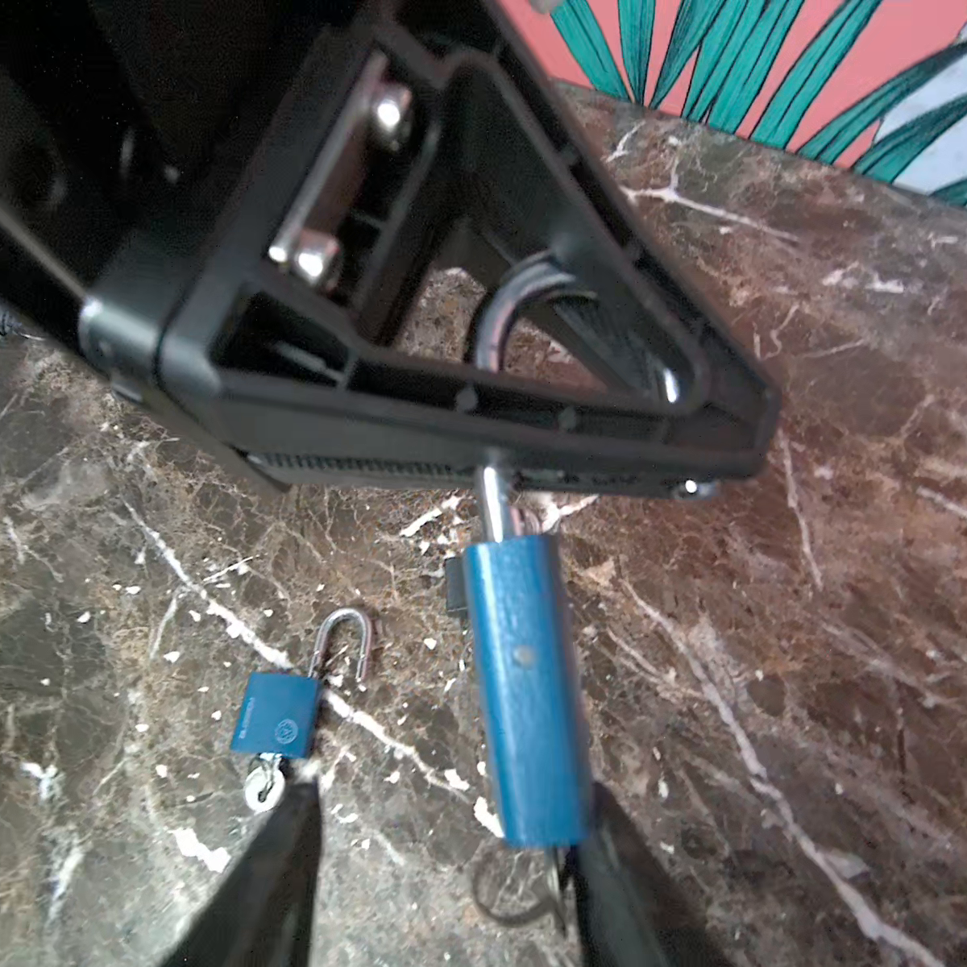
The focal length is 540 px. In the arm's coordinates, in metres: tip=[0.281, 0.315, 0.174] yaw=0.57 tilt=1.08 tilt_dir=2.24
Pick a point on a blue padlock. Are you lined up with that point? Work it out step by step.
Blue padlock: pixel (525, 695)
Where the gripper would land if lowered straight down: (505, 863)
Error right in the image ≈ 0.018 m
Error up in the image ≈ 0.010 m
Image right, in the arm's axes = (cos(yaw), sin(yaw)) = (cos(0.57), sin(0.57)) = (0.842, 0.540)
Image up, in the arm's axes = (-sin(yaw), cos(yaw)) = (-0.540, 0.842)
Move = error right × image right + error up × image up = 0.018 × (0.842, 0.540) + 0.010 × (-0.540, 0.842) = (0.010, 0.018) m
New position = tip + move = (0.281, 0.315) + (0.010, 0.018) = (0.291, 0.333) m
Distance to move = √(0.010² + 0.018²) = 0.021 m
Lined up (within 0.02 m)? 0.021 ≥ 0.02, so no
